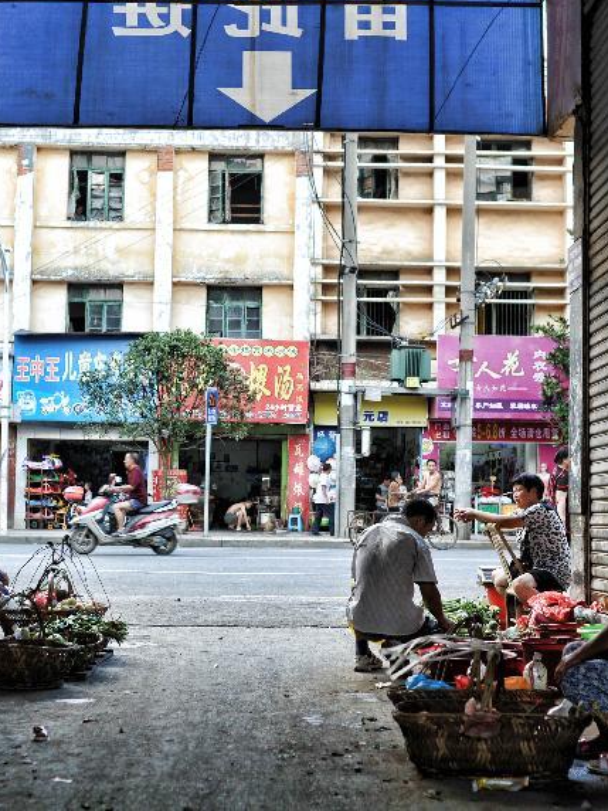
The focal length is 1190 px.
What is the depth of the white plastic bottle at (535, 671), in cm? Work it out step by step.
Edge pixels: (533, 654), (546, 688)
Physical size ≈ 18.5 cm
Size in pixels = √((546 − 533)² + (688 − 654)²) = 36 px
Depth = focal length × physical size ÷ size in pixels = 1190 × 18.5 ÷ 36 = 611.5 cm
